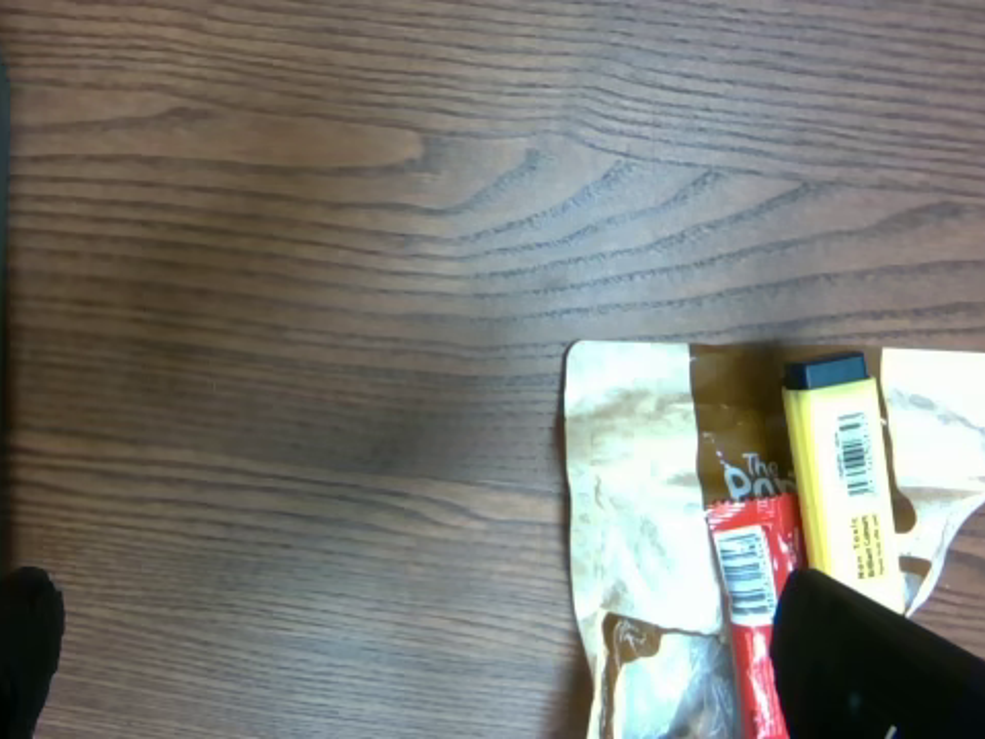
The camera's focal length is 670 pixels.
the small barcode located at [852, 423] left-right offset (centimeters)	right: 13.8
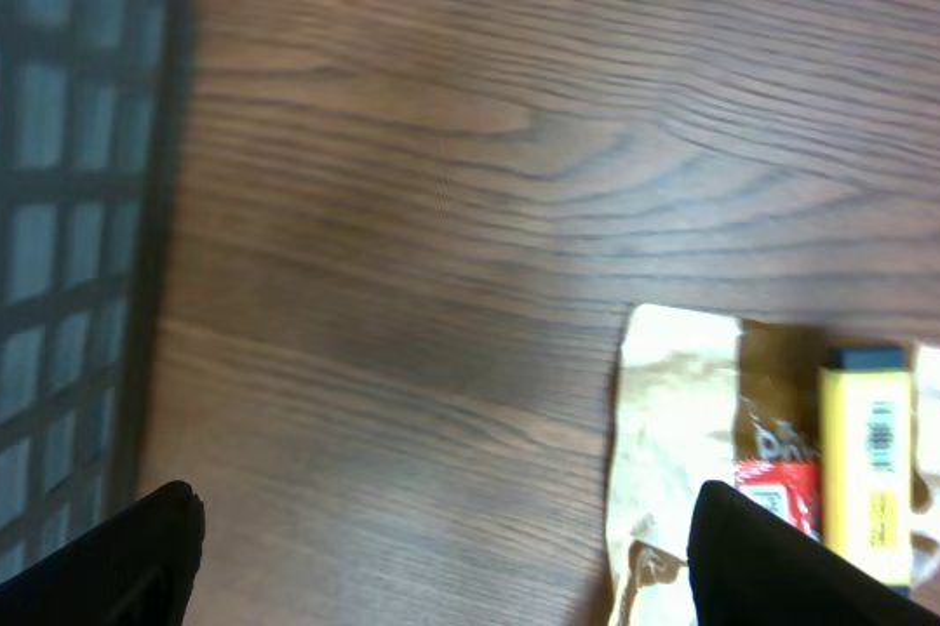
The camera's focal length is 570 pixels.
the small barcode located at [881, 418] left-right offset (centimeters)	right: 15.3
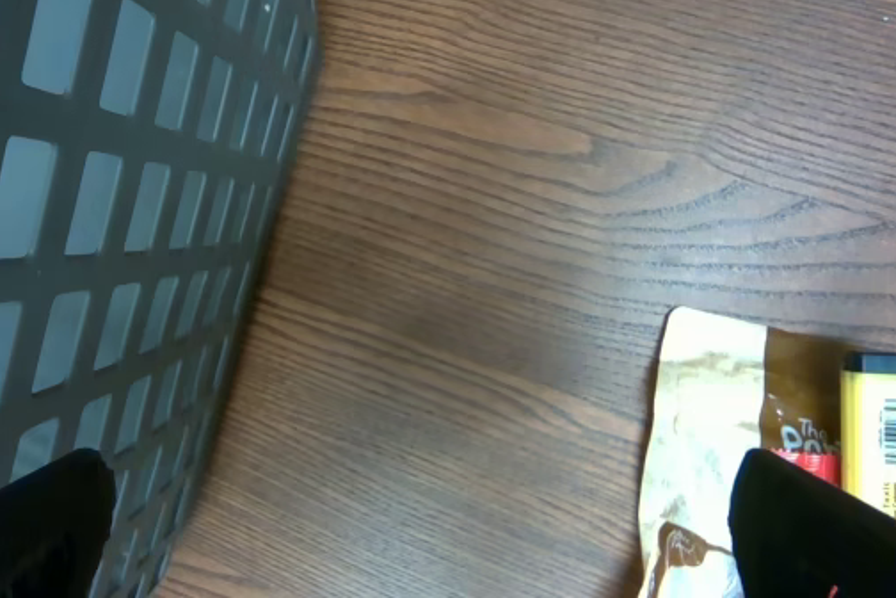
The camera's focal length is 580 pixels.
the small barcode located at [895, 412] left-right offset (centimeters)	right: 18.7
